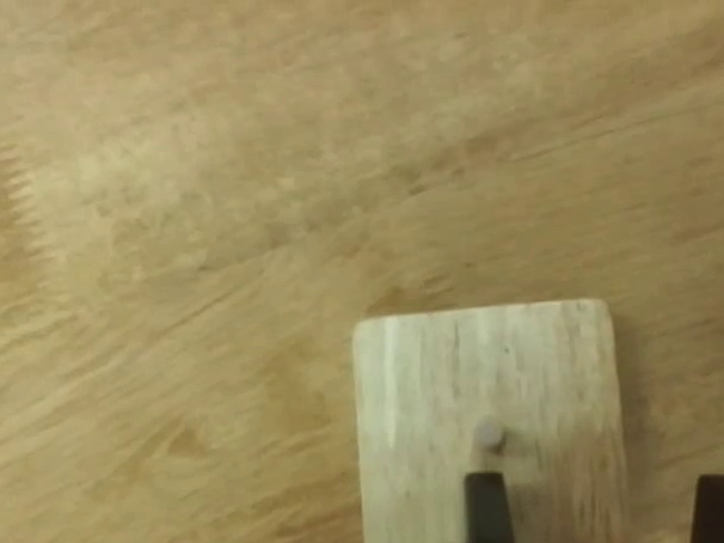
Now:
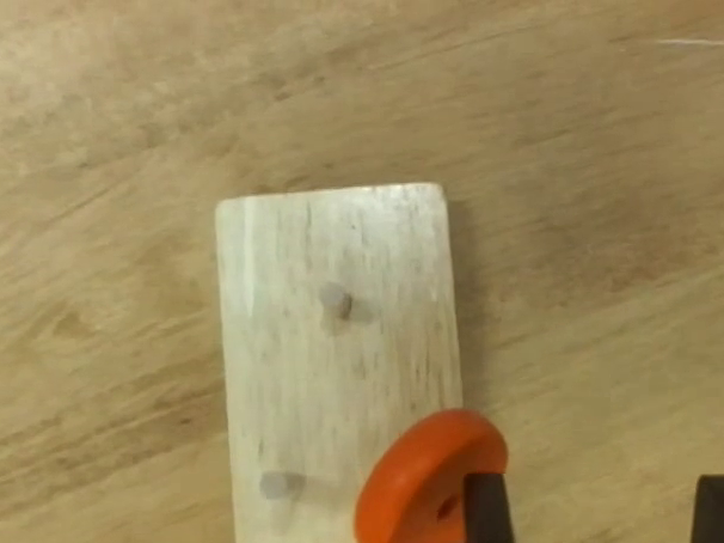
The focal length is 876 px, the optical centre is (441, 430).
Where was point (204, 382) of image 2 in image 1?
[332, 505]
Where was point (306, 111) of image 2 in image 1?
[443, 206]
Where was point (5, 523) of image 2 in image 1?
out of view
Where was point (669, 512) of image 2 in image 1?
out of view
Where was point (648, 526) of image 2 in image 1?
out of view
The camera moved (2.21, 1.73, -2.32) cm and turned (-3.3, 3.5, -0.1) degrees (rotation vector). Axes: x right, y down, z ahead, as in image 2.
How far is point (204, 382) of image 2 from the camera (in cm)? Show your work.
Same point in image 1: (332, 505)
Lens distortion: small
With the camera's turn undone = (332, 505) rotated by (3.3, -3.5, 0.1) degrees = (278, 455)
Disparity in x = 278 - 204 = 74 px
Pixels from centre = 278 - 441 = -163 px
Depth = (focal length · move right - pixels from centre · move ahead) / disparity = (876 · 2.21 - (-163) · (-2.32)) / 74 = (1935.96 - 378.16) / 74 = 1557.8 / 74 = 21.1 cm
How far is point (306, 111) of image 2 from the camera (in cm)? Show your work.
Same point in image 1: (443, 206)
Lens distortion: small
With the camera's turn undone = (443, 206) rotated by (3.3, -3.5, 0.1) degrees = (389, 151)
Disparity in x = 389 - 306 = 83 px
Pixels from centre = 389 - 441 = -52 px
Depth = (focal length · move right - pixels from centre · move ahead) / disparity = (876 · 2.21 - (-52) · (-2.32)) / 83 = (1935.96 - 120.64) / 83 = 1815.32 / 83 = 21.9 cm
